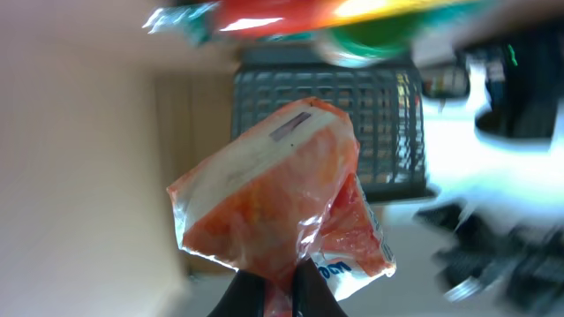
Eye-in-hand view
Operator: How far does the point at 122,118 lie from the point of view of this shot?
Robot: 24 in.
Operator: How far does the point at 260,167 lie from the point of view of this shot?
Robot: 3 in.
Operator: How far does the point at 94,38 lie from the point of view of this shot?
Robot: 13 in.
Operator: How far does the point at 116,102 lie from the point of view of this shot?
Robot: 23 in.
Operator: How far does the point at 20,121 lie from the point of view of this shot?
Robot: 17 in.
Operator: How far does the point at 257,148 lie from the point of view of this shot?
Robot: 4 in.
